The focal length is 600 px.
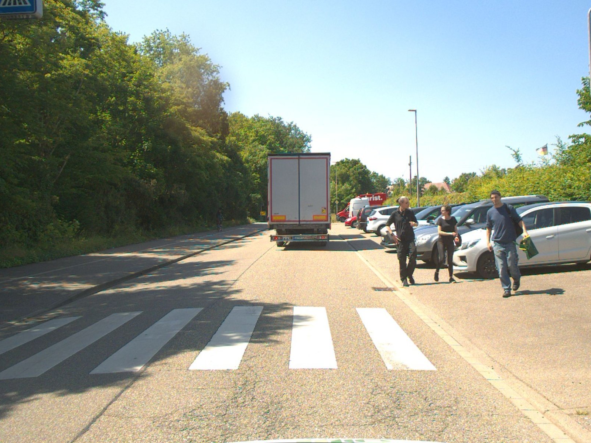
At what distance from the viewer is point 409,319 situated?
8882mm

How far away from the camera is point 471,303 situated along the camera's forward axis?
32.4ft

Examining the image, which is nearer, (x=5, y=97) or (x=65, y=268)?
(x=65, y=268)

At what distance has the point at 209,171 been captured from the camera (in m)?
54.0

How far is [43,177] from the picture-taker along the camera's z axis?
87.0 feet

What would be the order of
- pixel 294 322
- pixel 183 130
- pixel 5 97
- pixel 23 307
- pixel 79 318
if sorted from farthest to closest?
pixel 183 130
pixel 5 97
pixel 23 307
pixel 79 318
pixel 294 322

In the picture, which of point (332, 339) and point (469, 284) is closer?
point (332, 339)

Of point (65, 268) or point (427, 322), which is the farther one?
point (65, 268)

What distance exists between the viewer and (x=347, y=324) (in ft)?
27.4

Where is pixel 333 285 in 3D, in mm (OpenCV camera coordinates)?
(823, 1308, 12800)

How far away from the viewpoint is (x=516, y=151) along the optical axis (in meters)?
26.8

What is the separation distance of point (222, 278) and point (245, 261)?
465 cm

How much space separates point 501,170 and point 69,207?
2143 cm

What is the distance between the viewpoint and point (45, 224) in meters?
24.2

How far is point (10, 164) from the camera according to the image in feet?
72.8

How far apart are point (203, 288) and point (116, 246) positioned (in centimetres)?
1701

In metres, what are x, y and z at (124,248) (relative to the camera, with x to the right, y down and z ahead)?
(-7.90, 1.19, 27.80)

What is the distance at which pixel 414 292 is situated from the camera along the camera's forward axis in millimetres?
11578

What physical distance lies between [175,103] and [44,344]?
133ft

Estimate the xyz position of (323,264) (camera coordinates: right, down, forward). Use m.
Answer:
(0.83, 1.22, 17.98)

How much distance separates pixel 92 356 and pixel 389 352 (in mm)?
3363

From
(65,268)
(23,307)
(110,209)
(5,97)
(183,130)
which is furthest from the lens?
(183,130)

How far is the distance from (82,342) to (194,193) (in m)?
45.3
